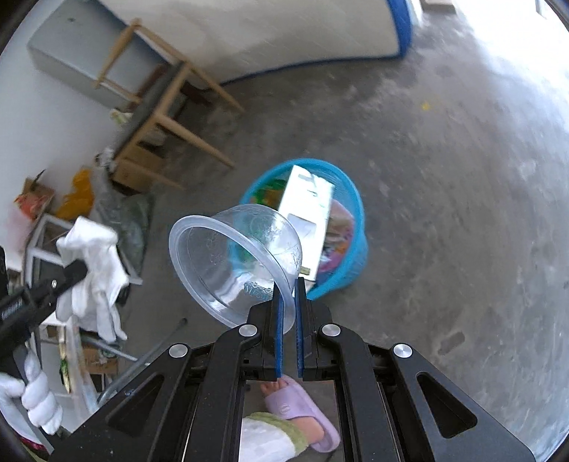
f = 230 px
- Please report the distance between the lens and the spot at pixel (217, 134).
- 102.5 cm
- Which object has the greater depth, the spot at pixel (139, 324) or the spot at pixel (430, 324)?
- the spot at pixel (139, 324)
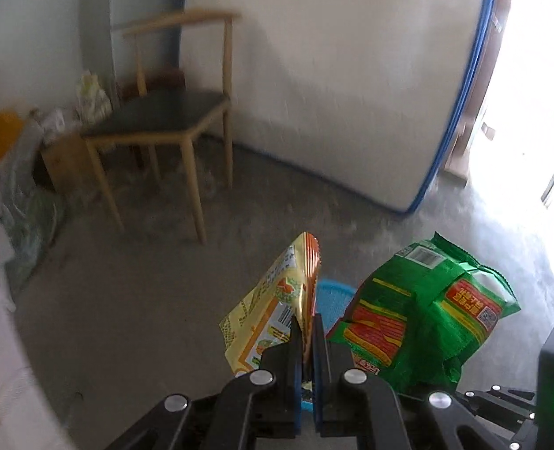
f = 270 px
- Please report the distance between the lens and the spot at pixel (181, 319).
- 66.9 cm
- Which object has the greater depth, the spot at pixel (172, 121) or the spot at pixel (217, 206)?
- the spot at pixel (217, 206)
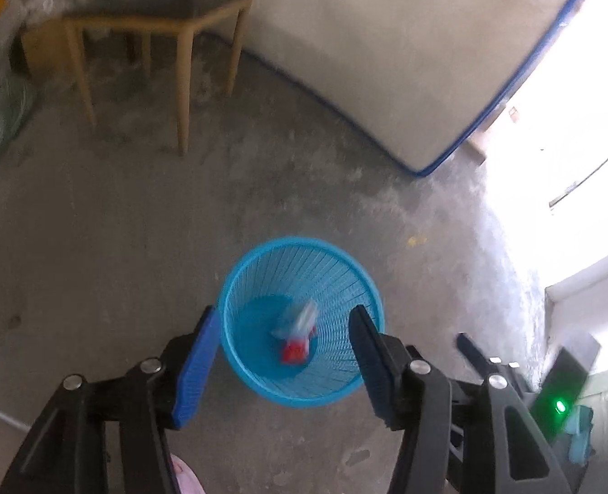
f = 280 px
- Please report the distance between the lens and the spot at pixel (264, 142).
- 79.0 cm
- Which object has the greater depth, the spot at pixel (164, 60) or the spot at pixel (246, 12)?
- the spot at pixel (164, 60)
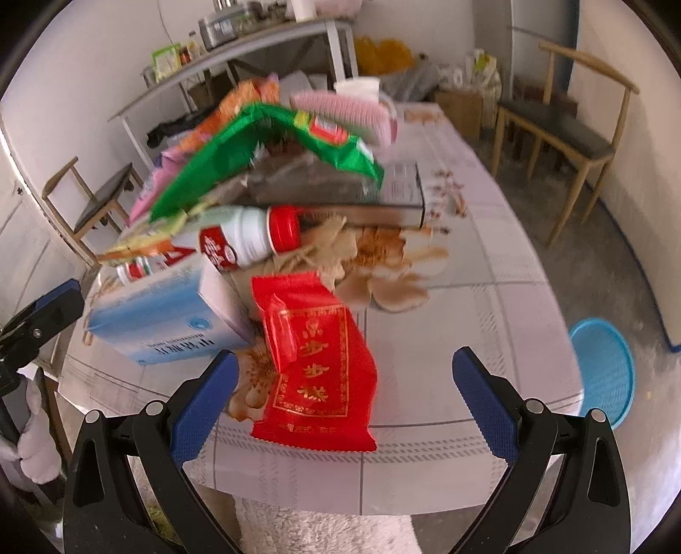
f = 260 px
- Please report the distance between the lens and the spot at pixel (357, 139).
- 16.8 cm
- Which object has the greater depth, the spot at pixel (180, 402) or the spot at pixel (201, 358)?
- the spot at pixel (201, 358)
